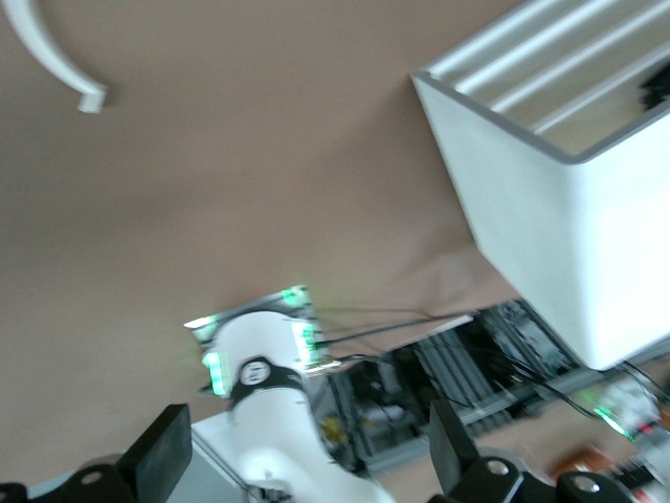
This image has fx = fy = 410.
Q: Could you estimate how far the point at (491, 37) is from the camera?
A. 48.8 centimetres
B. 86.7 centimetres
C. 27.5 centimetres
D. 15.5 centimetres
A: A
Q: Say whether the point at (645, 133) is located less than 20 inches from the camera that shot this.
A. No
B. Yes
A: B
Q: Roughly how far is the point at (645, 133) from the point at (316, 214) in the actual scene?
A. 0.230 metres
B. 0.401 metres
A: B
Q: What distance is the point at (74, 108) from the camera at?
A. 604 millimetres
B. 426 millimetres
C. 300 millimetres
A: B
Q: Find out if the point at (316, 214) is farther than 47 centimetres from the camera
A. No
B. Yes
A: B
